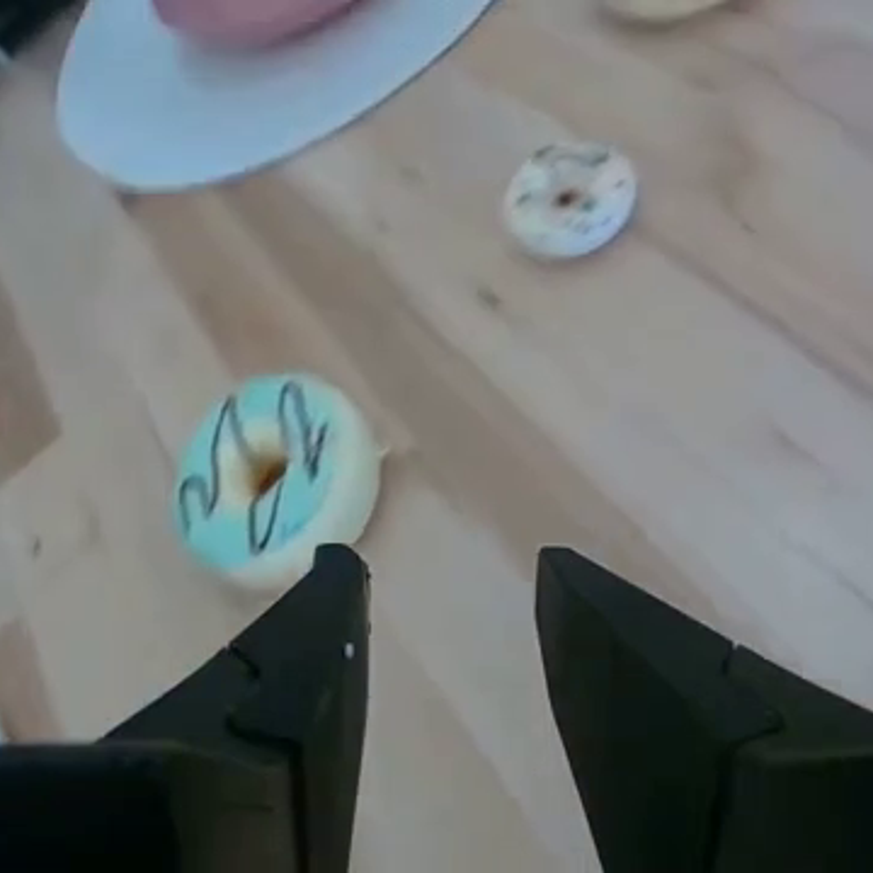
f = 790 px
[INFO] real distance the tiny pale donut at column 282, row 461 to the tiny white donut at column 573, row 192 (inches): 6
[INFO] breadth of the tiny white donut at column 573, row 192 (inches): 2
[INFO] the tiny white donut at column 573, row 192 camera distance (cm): 29
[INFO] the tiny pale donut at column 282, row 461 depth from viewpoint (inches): 11
